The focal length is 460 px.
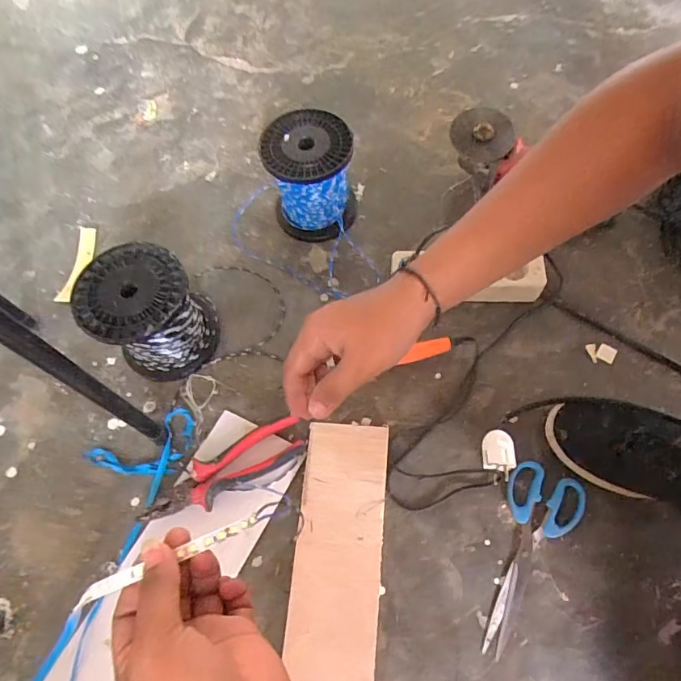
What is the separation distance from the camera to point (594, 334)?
0.607m

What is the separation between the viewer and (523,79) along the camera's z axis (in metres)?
0.835

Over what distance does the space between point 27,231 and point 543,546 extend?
83.2cm

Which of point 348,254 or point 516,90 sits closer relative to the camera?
point 348,254

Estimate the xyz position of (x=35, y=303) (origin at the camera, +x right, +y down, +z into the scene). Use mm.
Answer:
(-425, -49, 673)

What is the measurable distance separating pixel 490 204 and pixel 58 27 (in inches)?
41.81

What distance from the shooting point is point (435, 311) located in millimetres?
339

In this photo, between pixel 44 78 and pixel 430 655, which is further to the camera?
pixel 44 78

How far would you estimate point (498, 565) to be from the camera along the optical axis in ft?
1.600

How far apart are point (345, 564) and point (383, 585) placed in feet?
0.159

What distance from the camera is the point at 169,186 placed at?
2.537 ft

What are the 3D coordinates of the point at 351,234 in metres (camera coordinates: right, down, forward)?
(0.019, -0.155, 0.702)

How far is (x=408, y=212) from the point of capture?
73.2 centimetres

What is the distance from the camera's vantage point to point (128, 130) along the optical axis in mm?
831

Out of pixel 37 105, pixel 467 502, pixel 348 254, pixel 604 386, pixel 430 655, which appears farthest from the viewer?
pixel 37 105

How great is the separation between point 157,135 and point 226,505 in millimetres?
634

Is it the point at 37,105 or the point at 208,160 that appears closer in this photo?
the point at 208,160

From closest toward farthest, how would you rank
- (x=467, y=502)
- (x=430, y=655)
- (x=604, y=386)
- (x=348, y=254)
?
1. (x=430, y=655)
2. (x=467, y=502)
3. (x=604, y=386)
4. (x=348, y=254)

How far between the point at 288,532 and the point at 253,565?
0.169ft

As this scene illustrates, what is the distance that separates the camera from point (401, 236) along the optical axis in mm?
712

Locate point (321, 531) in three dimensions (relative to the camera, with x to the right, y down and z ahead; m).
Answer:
(-0.020, 0.211, 0.497)

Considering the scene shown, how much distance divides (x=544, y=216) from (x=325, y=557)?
1.287 ft

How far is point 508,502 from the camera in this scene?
20.21 inches
